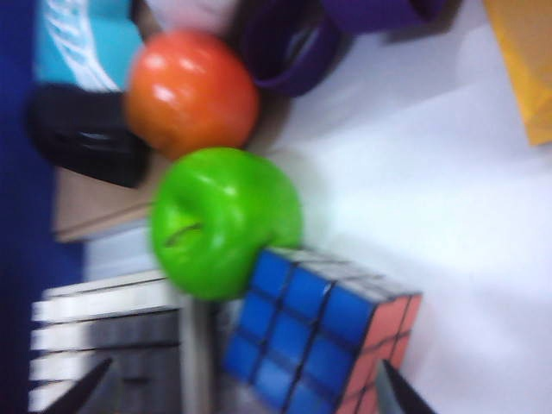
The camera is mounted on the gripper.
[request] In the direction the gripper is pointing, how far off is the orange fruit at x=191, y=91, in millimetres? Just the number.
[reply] 143
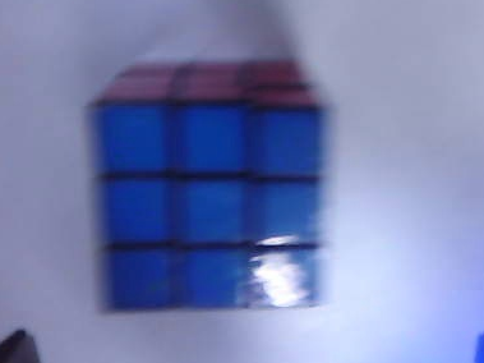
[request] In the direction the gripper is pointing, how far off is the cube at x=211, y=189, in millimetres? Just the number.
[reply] 55
